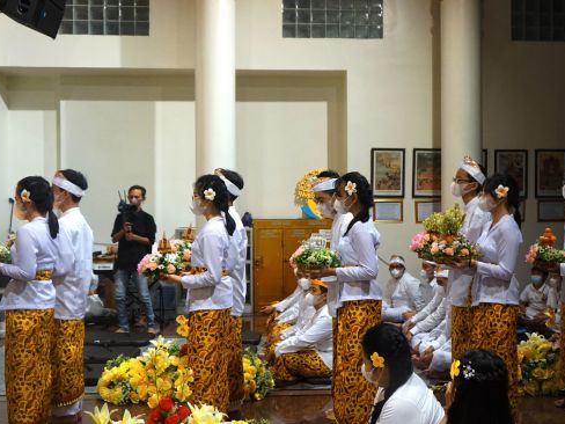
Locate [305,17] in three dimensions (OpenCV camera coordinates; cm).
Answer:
(34, -294, 1255)

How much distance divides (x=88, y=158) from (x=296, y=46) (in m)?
3.67

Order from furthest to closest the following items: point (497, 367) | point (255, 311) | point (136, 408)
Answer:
point (255, 311) > point (136, 408) > point (497, 367)

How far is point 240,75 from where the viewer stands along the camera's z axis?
13.0m

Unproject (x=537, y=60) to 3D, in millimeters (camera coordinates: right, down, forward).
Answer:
(3887, -2302, 12471)

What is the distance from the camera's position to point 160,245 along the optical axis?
234 inches

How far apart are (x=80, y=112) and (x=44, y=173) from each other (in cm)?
112

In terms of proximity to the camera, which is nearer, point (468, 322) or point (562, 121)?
point (468, 322)

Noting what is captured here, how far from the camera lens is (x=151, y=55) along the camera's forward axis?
40.8ft

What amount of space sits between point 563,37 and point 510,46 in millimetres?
884

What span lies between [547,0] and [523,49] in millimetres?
902

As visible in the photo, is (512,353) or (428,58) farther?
(428,58)

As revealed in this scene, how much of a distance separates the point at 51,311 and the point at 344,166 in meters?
7.45

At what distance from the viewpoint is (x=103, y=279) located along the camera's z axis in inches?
461

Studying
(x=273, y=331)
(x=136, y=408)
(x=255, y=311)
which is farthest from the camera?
(x=255, y=311)

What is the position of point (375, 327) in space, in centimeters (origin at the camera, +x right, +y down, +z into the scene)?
(44, 54, 387)

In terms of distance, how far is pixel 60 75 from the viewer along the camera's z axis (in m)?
12.9

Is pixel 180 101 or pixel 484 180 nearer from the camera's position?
pixel 484 180

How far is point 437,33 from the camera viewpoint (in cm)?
1253

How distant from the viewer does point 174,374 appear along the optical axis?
6.40m

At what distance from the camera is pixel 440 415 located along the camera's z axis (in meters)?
3.69

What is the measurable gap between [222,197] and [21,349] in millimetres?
1675

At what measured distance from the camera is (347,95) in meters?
12.4
